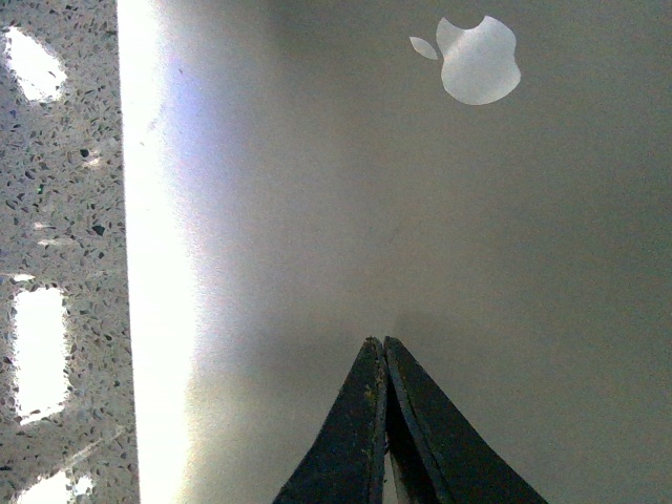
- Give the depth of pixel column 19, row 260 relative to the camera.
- 13.0 cm
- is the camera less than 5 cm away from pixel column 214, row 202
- Nope
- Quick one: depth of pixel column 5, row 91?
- 13.4 cm
